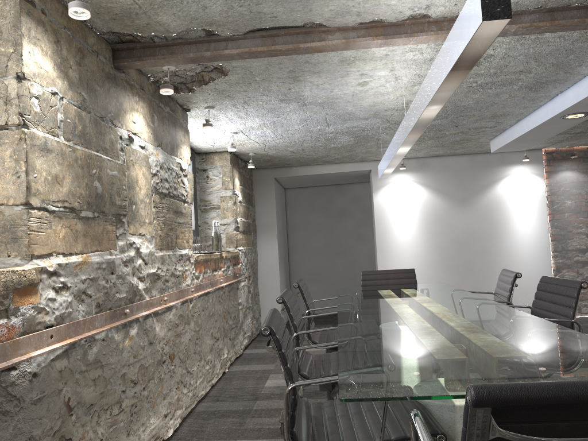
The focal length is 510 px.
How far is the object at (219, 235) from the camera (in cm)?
488.9
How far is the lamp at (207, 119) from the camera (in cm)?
376.3
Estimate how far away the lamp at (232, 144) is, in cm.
463.0
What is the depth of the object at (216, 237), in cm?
479.7
